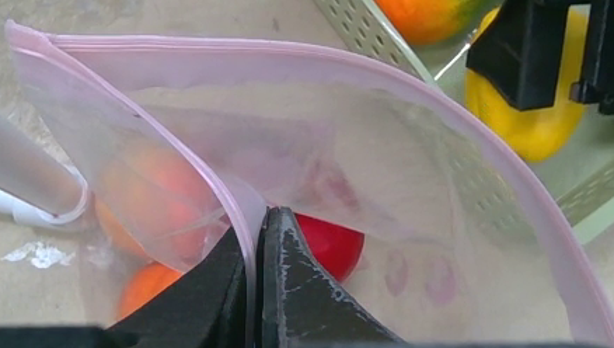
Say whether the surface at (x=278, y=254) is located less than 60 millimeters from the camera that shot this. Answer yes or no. No.
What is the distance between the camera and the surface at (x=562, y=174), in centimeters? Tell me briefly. The surface at (x=562, y=174) is at a depth of 41.8 centimeters.
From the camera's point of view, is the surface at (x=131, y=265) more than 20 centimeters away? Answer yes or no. Yes.
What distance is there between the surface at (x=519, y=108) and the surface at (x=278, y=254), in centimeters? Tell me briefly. The distance of the surface at (x=519, y=108) from the surface at (x=278, y=254) is about 21.7 centimeters.
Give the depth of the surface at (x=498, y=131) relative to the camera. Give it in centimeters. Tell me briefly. In camera coordinates, the surface at (x=498, y=131) has a depth of 36.6 centimeters.
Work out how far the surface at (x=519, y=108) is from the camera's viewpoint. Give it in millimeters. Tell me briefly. The distance between the lens and the surface at (x=519, y=108) is 293 millimeters.
